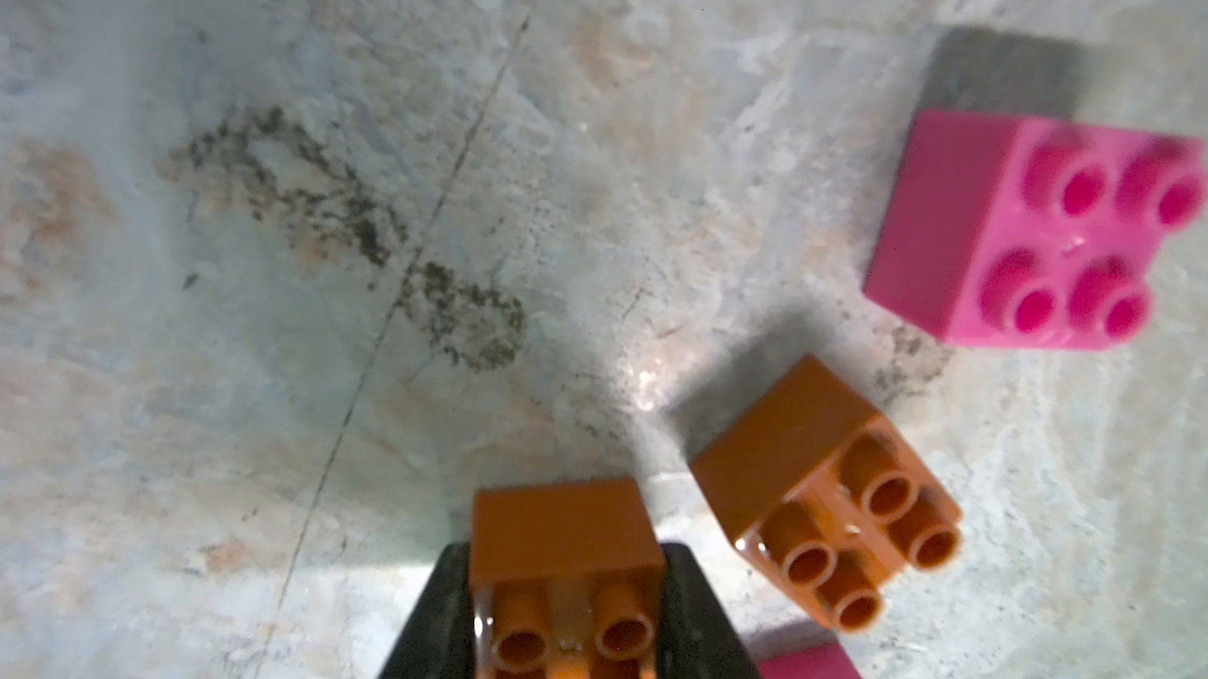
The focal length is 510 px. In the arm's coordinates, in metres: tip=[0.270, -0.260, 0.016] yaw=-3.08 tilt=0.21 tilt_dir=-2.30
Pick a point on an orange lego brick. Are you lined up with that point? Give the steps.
Orange lego brick: at (833, 507)
Spot straight below the gripper: (562, 566)
Offset right in the picture ≈ 0.044 m
Offset up in the picture ≈ 0.015 m
Picture right, in the arm's axes = (cos(yaw), sin(yaw)) = (cos(-3.08), sin(-3.08)) = (-0.998, -0.062)
Picture up, in the arm's axes = (-sin(yaw), cos(yaw)) = (0.062, -0.998)
Move = offset right × picture right + offset up × picture up = 0.044 × (-0.998, -0.062) + 0.015 × (0.062, -0.998) = (-0.043, -0.018) m
Target = tip + move = (0.270, -0.260) + (-0.043, -0.018) = (0.227, -0.278) m
Distance to move = √((-0.043)² + (-0.018)²) = 0.047 m
Lined up (within 0.02 m)? 0.047 ≥ 0.02, so no
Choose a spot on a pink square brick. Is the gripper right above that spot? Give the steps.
Pink square brick: at (1037, 208)
Spot straight below the gripper: (562, 566)
Offset right in the picture ≈ 0.065 m
Offset up in the picture ≈ 0.063 m
Picture right, in the arm's axes = (cos(yaw), sin(yaw)) = (cos(-3.08), sin(-3.08)) = (-0.998, -0.062)
Picture up, in the arm's axes = (-sin(yaw), cos(yaw)) = (0.062, -0.998)
Move = offset right × picture right + offset up × picture up = 0.065 × (-0.998, -0.062) + 0.063 × (0.062, -0.998) = (-0.061, -0.067) m
Target = tip + move = (0.270, -0.260) + (-0.061, -0.067) = (0.209, -0.327) m
Distance to move = √((-0.061)² + (-0.067)²) = 0.091 m
Lined up (within 0.02 m)? 0.091 ≥ 0.02, so no
